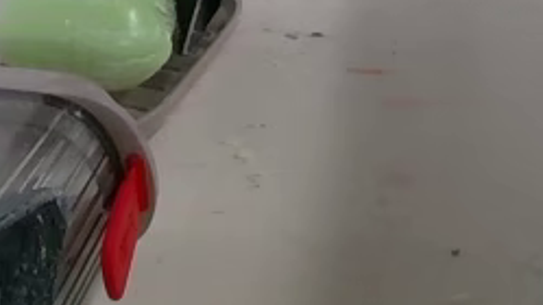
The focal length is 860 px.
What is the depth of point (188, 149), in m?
0.226
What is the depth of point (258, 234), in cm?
19.8
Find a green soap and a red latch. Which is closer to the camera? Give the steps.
Green soap: pixel (90, 16), depth ~ 20.8 cm
Red latch: pixel (134, 194), depth ~ 17.2 cm
Comparison: 17.2 < 20.8
Answer: red latch
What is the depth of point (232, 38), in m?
0.272
